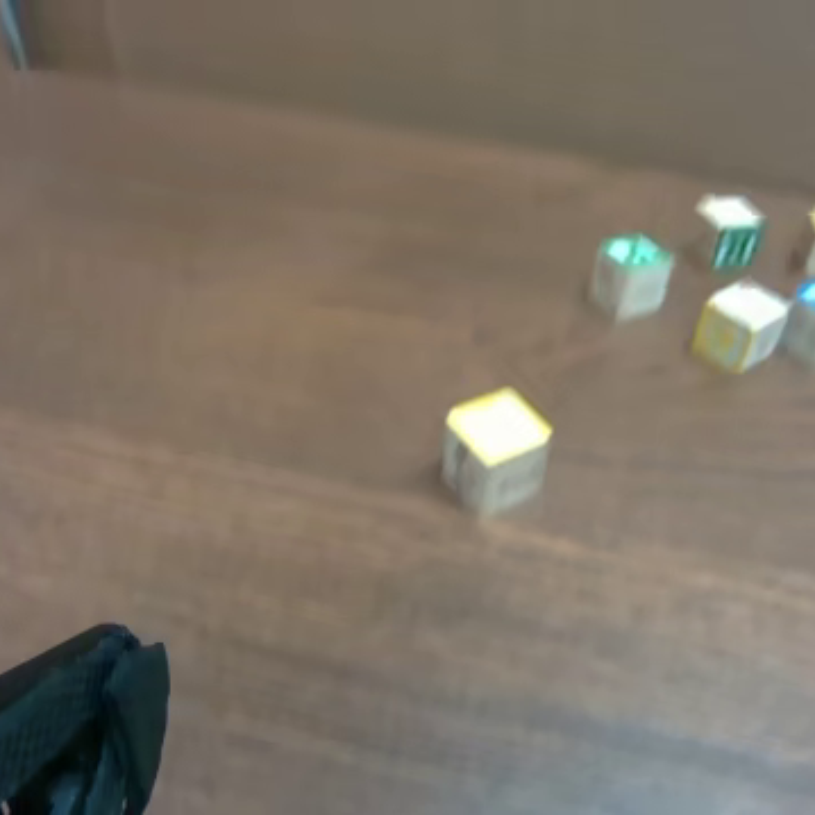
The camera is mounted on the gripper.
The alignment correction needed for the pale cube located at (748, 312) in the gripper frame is 12.0 centimeters to the right and 4.2 centimeters down.
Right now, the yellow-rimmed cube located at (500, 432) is 18.0 centimeters from the gripper tips.
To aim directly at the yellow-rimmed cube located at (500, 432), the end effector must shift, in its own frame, down.
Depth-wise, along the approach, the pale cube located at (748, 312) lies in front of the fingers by 27.0 centimeters.
